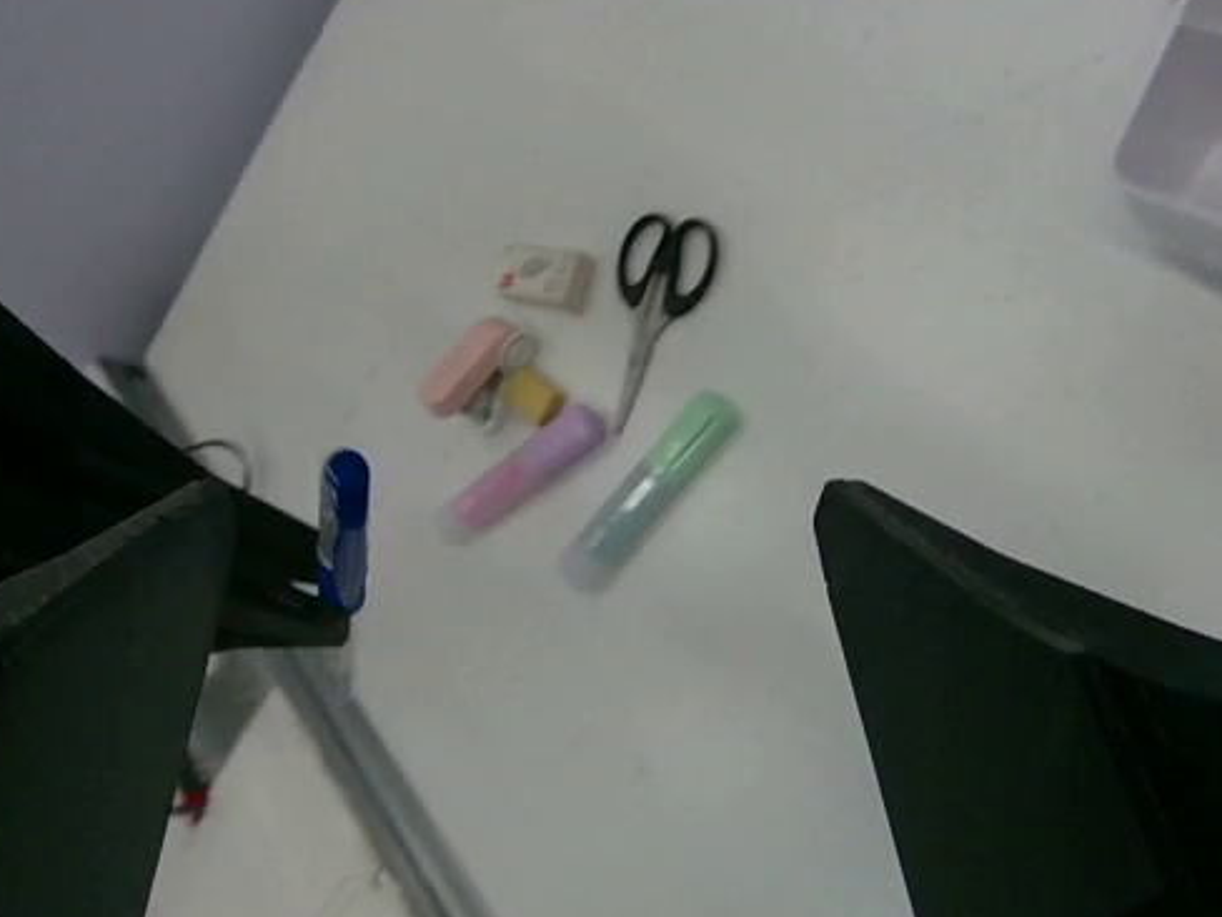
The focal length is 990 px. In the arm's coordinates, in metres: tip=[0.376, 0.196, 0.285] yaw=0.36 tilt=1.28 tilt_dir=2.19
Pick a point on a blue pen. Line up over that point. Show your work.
Blue pen: pixel (341, 502)
Spot straight below the gripper: (1049, 616)
Error right in the picture ≈ -0.075 m
Error up in the picture ≈ 0.014 m
Picture right, in the arm's axes = (cos(yaw), sin(yaw)) = (cos(0.36), sin(0.36)) = (0.936, 0.352)
Picture up, in the arm's axes = (-sin(yaw), cos(yaw)) = (-0.352, 0.936)
Move = error right × picture right + error up × picture up = -0.075 × (0.936, 0.352) + 0.014 × (-0.352, 0.936) = (-0.075, -0.013) m
Target = tip + move = (0.376, 0.196) + (-0.075, -0.013) = (0.301, 0.183) m
Length of the move = √((-0.075)² + (-0.013)²) = 0.076 m
Lined up before moving (within 0.02 m)? 0.076 ≥ 0.02, so no
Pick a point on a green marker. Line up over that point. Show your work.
Green marker: pixel (709, 419)
Spot straight below the gripper: (1049, 616)
Error right in the picture ≈ -0.130 m
Error up in the picture ≈ 0.098 m
Picture right, in the arm's axes = (cos(yaw), sin(yaw)) = (cos(0.36), sin(0.36)) = (0.936, 0.352)
Picture up, in the arm's axes = (-sin(yaw), cos(yaw)) = (-0.352, 0.936)
Move = error right × picture right + error up × picture up = -0.130 × (0.936, 0.352) + 0.098 × (-0.352, 0.936) = (-0.156, 0.046) m
Target = tip + move = (0.376, 0.196) + (-0.156, 0.046) = (0.220, 0.242) m
Length of the move = √((-0.156)² + 0.046²) = 0.163 m
Lined up before moving (within 0.02 m)? 0.163 ≥ 0.02, so no
